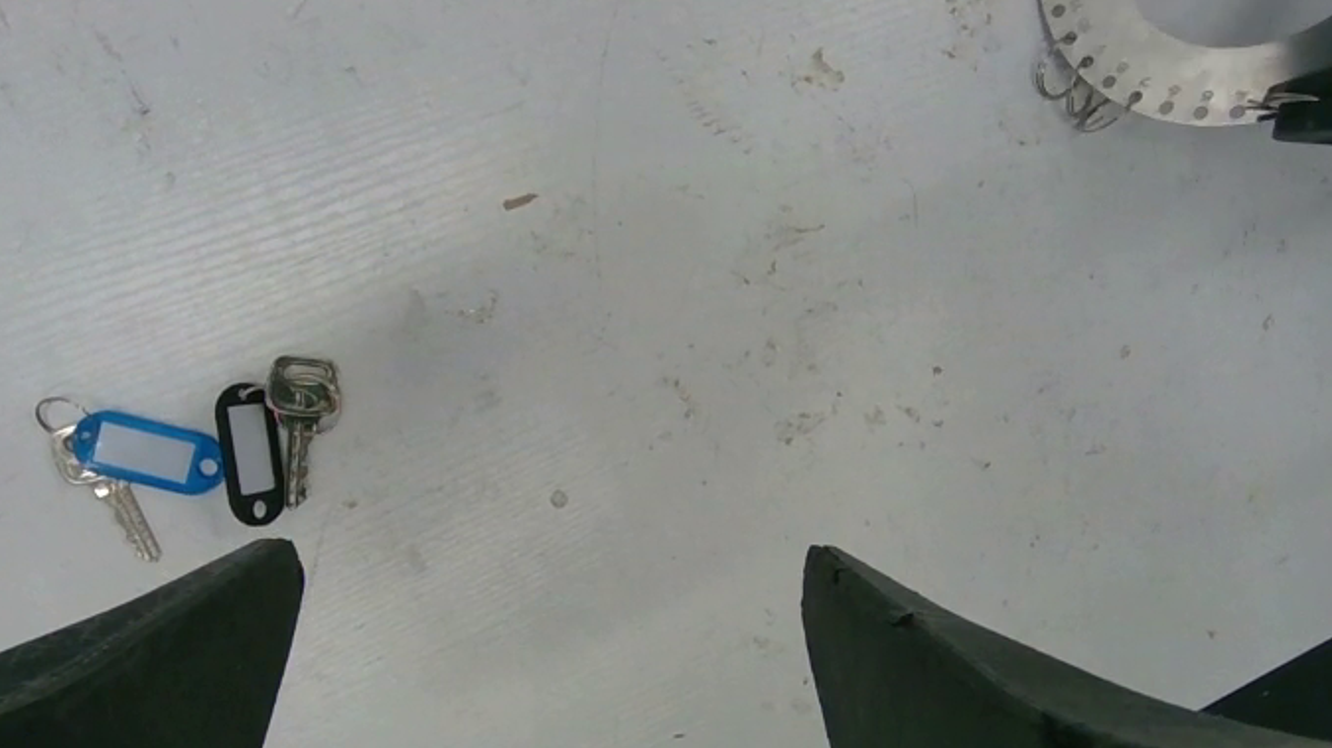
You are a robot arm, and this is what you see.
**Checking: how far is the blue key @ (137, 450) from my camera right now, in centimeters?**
29 centimeters.

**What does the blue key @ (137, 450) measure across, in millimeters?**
22 millimeters.

